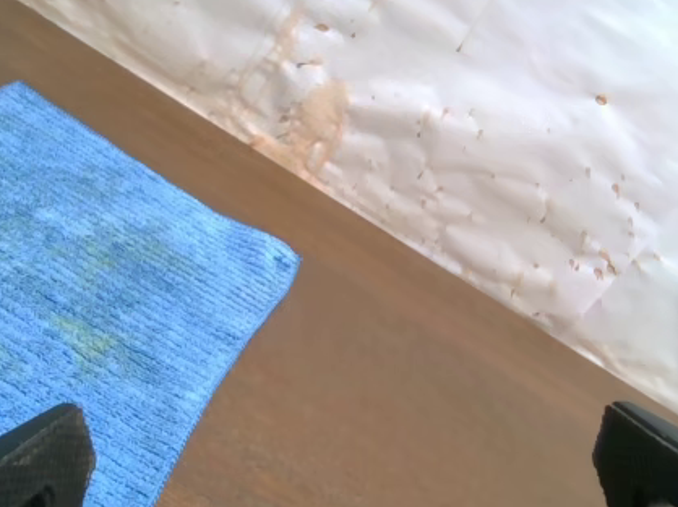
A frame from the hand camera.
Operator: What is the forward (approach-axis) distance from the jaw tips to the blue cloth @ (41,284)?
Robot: about 18.5 cm
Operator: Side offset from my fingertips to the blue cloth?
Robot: 18.5 cm left
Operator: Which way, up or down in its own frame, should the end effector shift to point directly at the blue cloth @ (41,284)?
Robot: down
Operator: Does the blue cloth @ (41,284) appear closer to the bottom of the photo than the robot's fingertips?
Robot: no
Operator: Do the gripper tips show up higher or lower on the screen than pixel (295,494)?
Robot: higher
